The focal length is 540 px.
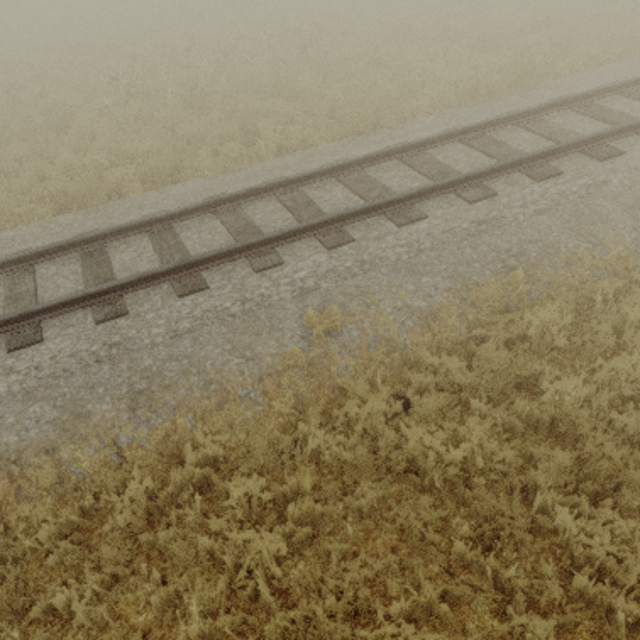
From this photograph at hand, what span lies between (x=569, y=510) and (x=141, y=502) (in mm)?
3959

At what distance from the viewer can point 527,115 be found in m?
10.6

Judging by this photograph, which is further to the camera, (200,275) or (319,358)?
(200,275)

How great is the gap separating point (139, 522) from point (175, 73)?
47.2 feet

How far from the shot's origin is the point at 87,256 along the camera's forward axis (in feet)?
25.9

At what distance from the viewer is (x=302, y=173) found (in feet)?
29.9

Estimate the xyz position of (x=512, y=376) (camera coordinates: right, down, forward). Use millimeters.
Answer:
(2080, 645, 6041)

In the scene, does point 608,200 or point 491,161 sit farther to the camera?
point 491,161

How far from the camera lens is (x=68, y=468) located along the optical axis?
544 centimetres

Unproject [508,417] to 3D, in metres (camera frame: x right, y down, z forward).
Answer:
(1.93, 1.02, 5.65)

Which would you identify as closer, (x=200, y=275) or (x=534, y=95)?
(x=200, y=275)

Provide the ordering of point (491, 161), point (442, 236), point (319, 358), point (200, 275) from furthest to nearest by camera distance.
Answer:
point (491, 161), point (442, 236), point (200, 275), point (319, 358)

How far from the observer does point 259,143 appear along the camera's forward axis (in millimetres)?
11482

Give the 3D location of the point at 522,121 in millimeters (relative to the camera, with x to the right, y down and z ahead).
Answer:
(3648, -3574, 10488)

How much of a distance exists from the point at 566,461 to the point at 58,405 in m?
5.21

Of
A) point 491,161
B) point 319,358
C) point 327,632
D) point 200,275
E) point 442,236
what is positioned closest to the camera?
point 327,632

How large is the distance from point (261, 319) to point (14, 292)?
355cm

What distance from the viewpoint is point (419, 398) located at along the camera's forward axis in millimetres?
5776

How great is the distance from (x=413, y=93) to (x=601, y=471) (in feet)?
35.2

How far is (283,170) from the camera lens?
10.2m

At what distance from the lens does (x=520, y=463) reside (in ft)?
17.6

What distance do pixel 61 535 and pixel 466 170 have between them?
792 cm

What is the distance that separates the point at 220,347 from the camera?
21.0 feet
